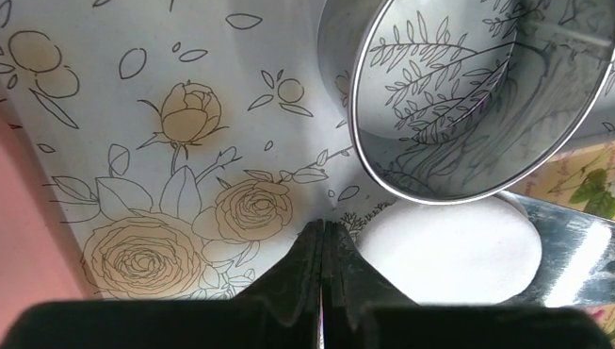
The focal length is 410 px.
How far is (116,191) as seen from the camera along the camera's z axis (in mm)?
126

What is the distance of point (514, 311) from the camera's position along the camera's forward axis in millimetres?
32

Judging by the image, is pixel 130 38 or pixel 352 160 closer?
pixel 130 38

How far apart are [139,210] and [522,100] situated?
12.4 centimetres

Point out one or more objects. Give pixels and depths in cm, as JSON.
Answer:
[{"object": "silver tin", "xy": [488, 73], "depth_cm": 13.1}, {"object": "metal spatula blade", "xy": [611, 257], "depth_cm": 13.2}]

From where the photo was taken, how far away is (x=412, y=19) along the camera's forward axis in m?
0.116

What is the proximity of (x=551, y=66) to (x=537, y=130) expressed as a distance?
2.0cm

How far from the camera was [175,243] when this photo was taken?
0.140 m

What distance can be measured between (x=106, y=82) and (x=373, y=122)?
7.7 centimetres

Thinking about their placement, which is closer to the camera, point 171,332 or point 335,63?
point 171,332

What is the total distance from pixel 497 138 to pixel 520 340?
0.343 ft

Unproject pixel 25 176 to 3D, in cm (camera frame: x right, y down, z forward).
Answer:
(-7.6, 0.1, 11.4)

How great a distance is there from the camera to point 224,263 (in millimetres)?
149

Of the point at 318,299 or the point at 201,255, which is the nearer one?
the point at 318,299

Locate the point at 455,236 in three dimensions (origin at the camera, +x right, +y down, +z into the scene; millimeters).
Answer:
(46, 19, 123)

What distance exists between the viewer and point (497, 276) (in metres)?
0.132

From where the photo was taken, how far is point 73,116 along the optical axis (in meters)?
0.112

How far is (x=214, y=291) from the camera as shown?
0.156 metres
